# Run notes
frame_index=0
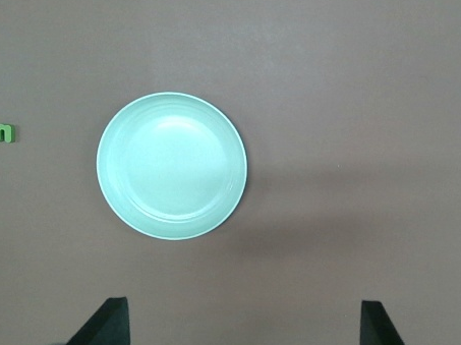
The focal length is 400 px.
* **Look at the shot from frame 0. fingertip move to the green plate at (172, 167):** 0.126 meters to the left, then 0.013 meters up, then 0.386 meters forward.
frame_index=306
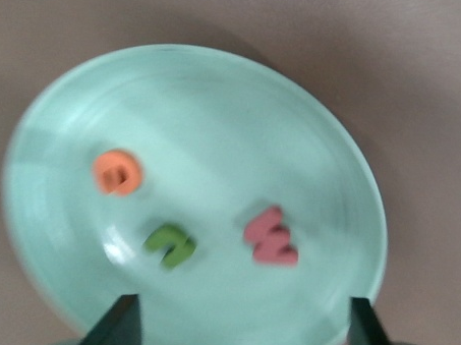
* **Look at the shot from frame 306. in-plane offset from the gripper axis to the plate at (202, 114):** 0.025 meters to the left, then 0.081 meters up.
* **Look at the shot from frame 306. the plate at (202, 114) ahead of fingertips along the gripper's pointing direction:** 0.045 meters.
